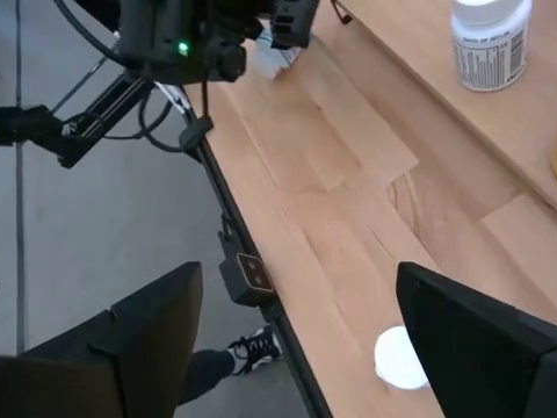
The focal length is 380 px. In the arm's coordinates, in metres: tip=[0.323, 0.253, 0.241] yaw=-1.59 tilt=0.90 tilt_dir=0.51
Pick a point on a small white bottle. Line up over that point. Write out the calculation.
Small white bottle: at (489, 21)
Spot straight below the gripper: (448, 333)
Offset right in the image ~ 0.075 m
Offset up in the image ~ 0.194 m
Image right, in the arm's axes = (cos(yaw), sin(yaw)) = (cos(-1.59), sin(-1.59)) = (-0.019, -1.000)
Image up, in the arm's axes = (-sin(yaw), cos(yaw)) = (1.000, -0.019)
Move = offset right * image right + offset up * image up = 0.075 * (-0.019, -1.000) + 0.194 * (1.000, -0.019) = (0.193, -0.079) m
Goal = tip + move = (0.323, 0.253) + (0.193, -0.079) = (0.516, 0.174) m
Length of the move = sqrt(0.193**2 + (-0.079)**2) = 0.209 m
Lined up to begin with (within 0.02 m)? 0.209 >= 0.02, so no
